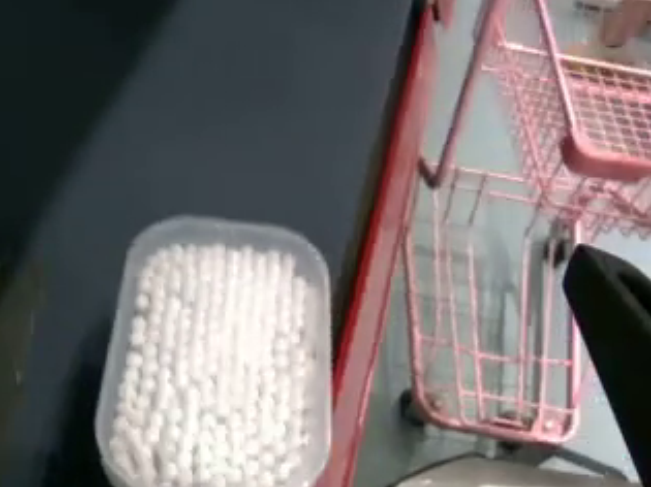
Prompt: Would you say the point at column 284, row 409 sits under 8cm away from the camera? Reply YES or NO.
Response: NO.

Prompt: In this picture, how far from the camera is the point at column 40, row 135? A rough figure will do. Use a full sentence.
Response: The camera sees the point at column 40, row 135 at a depth of 31cm.

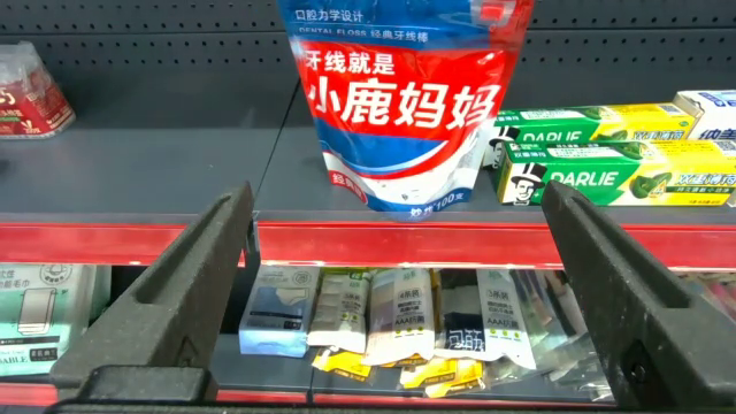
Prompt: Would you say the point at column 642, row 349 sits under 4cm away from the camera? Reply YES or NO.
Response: NO.

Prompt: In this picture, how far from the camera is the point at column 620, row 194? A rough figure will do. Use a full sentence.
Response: The camera sees the point at column 620, row 194 at a depth of 32cm.

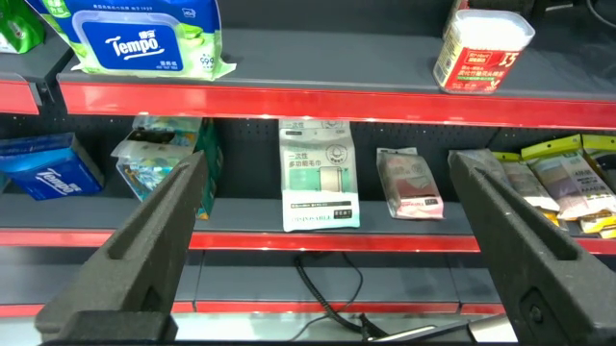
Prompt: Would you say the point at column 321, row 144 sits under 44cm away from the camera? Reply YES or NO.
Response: NO.

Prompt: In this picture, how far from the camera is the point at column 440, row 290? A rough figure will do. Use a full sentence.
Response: The camera sees the point at column 440, row 290 at a depth of 106cm.

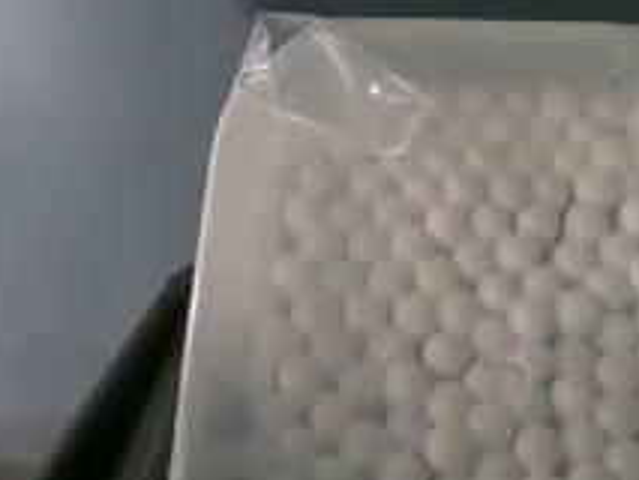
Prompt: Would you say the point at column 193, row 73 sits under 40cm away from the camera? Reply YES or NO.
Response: YES.

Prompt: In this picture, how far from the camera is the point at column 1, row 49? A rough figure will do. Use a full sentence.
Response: The camera sees the point at column 1, row 49 at a depth of 29cm.

